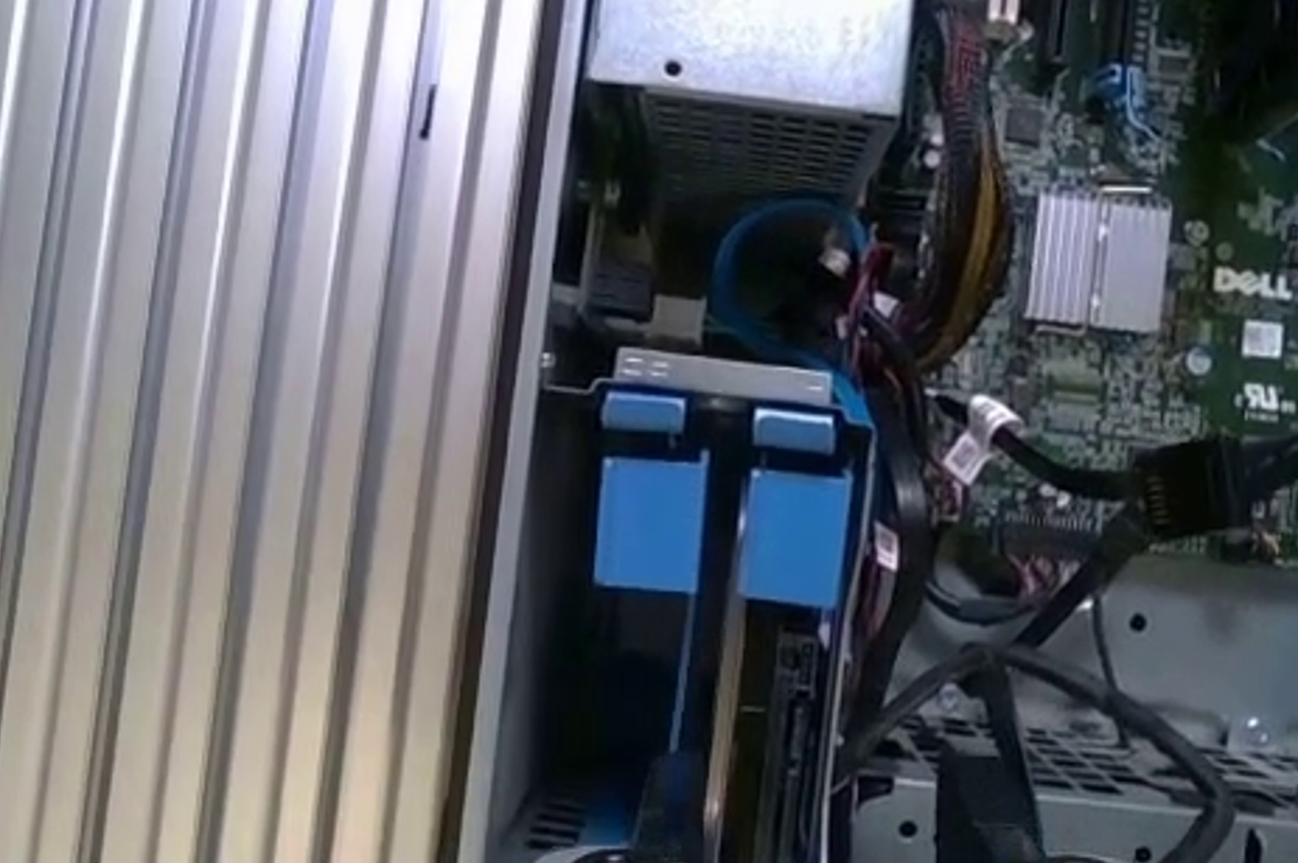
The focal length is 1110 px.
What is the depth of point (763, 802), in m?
0.23
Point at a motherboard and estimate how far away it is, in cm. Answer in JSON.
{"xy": [1257, 189], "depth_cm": 36.1}
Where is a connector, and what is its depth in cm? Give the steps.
Pixel: (1184, 483)
Edges: (1182, 444), (1200, 532)
Size in pixels = √((1200 − 1182)² + (532 − 444)²) = 90 px
Actual size ≈ 1.3 cm
Depth = focal length × actual size ÷ size in pixels = 1110 × 1.3 ÷ 90 = 16.0 cm
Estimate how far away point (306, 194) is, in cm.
37.8
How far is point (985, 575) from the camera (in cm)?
36.1
